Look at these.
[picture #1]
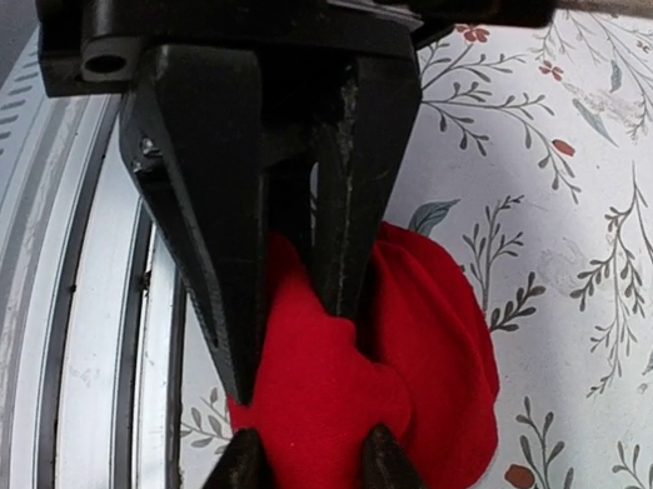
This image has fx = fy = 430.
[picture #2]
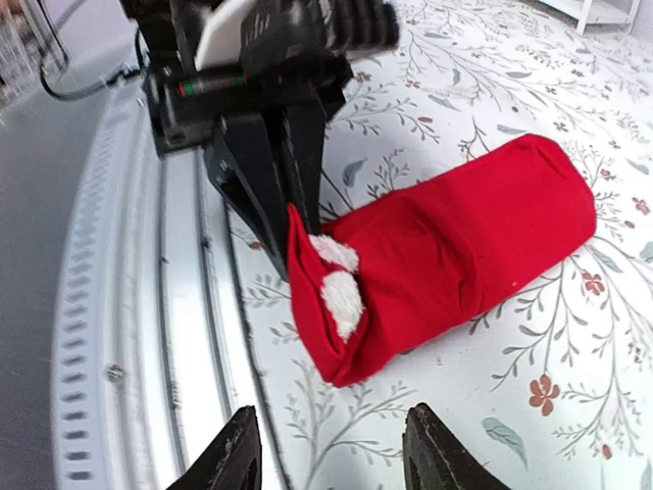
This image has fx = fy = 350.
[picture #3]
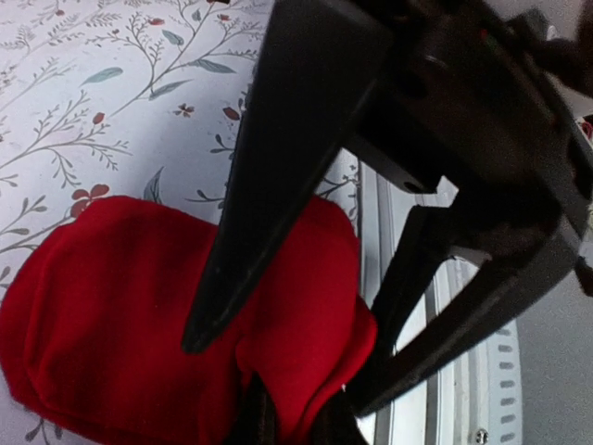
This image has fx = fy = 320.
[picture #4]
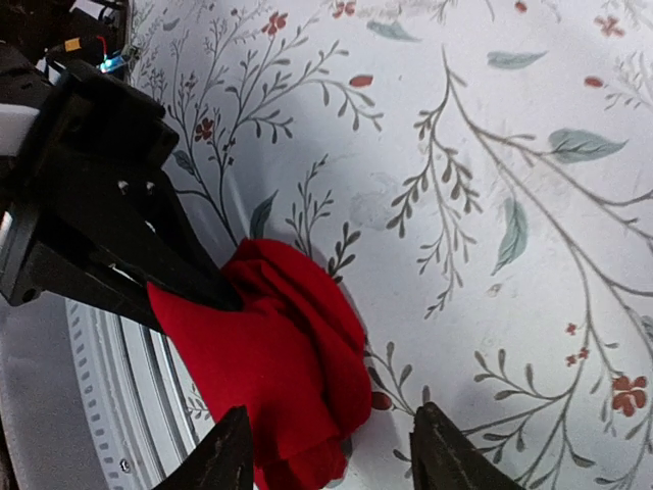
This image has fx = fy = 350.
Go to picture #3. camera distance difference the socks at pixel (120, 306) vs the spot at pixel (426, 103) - 3.4 cm.
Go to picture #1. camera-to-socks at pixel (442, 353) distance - 10.4 cm.
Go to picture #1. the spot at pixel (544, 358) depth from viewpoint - 12.4 cm.
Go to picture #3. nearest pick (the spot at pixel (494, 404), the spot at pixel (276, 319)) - The spot at pixel (276, 319).
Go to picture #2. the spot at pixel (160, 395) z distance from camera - 14.7 cm.
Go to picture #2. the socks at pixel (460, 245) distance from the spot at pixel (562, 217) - 7.2 cm.
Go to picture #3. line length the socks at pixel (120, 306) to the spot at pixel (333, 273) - 6.9 cm.
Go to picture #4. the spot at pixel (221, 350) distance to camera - 10.4 cm.
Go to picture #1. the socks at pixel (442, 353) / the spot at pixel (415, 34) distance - 8.4 cm.
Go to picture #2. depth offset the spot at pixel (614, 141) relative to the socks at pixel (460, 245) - 5.7 cm.
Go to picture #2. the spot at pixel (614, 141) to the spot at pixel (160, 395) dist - 37.5 cm.
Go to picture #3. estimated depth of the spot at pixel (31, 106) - 11.6 cm.
